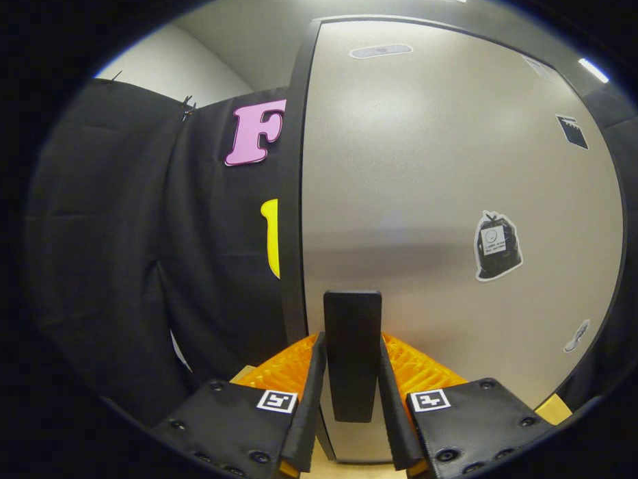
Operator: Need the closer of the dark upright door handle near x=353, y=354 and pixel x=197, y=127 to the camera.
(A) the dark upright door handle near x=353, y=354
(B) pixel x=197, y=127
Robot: A
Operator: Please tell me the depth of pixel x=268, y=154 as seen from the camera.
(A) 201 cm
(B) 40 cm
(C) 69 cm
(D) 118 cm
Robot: C
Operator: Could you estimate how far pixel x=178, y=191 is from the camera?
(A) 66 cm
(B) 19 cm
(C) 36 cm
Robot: A
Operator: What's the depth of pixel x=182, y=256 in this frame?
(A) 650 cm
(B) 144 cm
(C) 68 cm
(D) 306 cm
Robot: C
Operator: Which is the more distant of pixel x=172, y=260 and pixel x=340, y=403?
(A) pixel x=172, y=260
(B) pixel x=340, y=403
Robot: A
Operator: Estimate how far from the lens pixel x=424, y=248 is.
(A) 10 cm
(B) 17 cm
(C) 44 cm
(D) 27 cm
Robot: A
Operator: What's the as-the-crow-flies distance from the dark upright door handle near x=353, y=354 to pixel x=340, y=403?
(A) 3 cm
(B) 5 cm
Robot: B
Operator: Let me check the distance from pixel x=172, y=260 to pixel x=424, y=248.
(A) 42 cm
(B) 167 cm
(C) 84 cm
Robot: C
